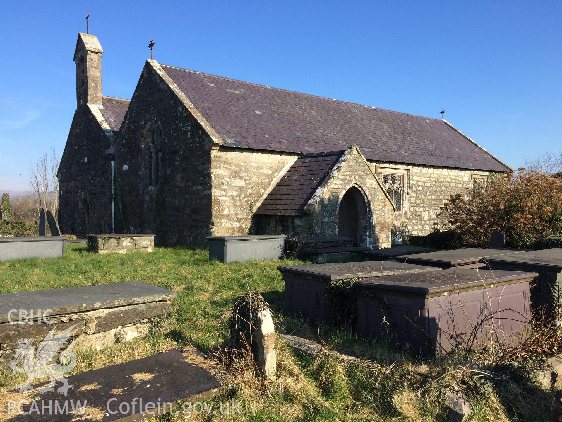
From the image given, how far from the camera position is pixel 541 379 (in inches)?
159

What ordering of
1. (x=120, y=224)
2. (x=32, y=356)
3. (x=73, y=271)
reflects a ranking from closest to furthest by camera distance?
(x=32, y=356)
(x=73, y=271)
(x=120, y=224)

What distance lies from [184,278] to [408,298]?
5050 millimetres

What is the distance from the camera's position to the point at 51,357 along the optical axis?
14.5ft

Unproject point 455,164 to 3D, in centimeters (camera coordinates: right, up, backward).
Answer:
(804, 214, -1930)

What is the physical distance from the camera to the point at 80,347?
4664 mm

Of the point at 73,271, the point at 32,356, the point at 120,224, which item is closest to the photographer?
the point at 32,356

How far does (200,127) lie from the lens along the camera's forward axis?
12.9 metres

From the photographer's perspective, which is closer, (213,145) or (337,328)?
(337,328)

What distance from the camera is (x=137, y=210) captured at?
52.9 ft

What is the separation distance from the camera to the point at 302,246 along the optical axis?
10.8 metres

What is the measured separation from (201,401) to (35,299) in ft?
8.29

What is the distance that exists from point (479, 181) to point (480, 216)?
9.52 meters

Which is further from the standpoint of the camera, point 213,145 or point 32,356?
point 213,145

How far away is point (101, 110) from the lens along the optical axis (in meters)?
20.3

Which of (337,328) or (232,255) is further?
(232,255)

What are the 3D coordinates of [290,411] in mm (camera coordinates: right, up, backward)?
(84, -1719, -3602)

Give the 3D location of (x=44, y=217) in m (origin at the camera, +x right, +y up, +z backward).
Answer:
(-8.37, -0.24, -14.82)

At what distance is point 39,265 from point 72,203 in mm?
13168

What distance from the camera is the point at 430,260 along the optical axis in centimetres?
686

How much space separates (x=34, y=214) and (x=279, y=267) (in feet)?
108

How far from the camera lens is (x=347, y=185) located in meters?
12.1

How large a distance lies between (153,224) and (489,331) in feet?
41.8
